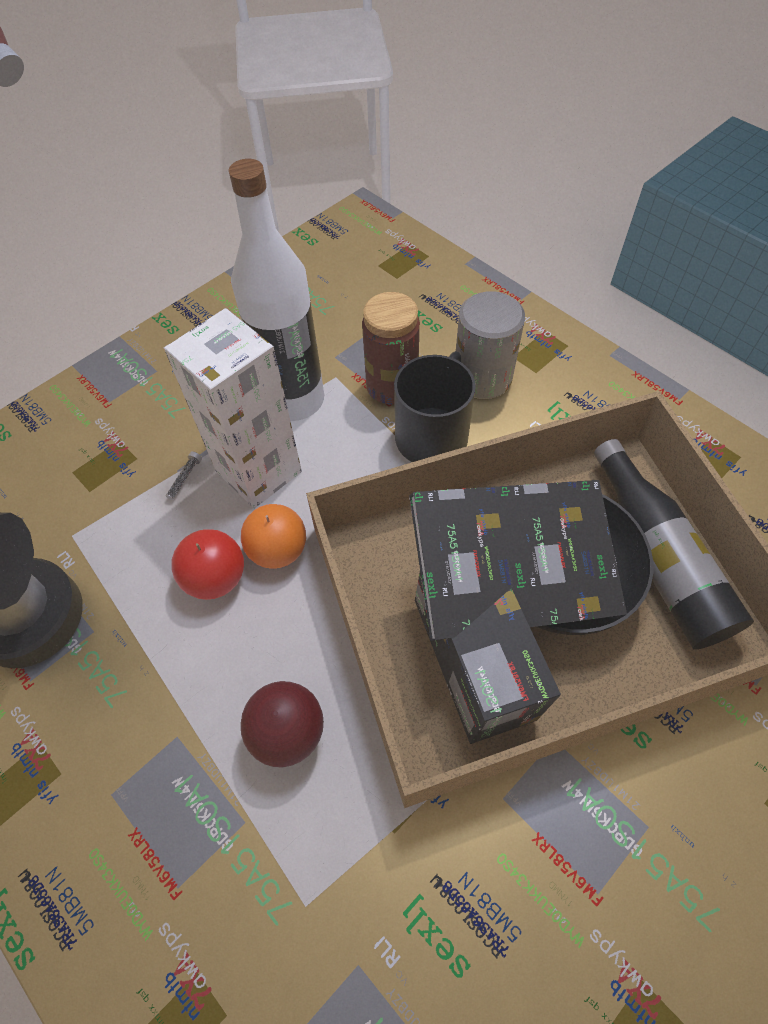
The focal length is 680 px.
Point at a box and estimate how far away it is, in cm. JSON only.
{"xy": [494, 670], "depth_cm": 56.0}
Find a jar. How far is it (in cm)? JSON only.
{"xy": [388, 341], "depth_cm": 73.9}
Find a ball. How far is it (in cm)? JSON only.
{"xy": [281, 724], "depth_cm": 56.9}
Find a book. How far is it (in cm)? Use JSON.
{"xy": [515, 553], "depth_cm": 60.7}
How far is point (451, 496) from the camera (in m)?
0.604
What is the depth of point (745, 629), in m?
0.673
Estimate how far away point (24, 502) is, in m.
0.774
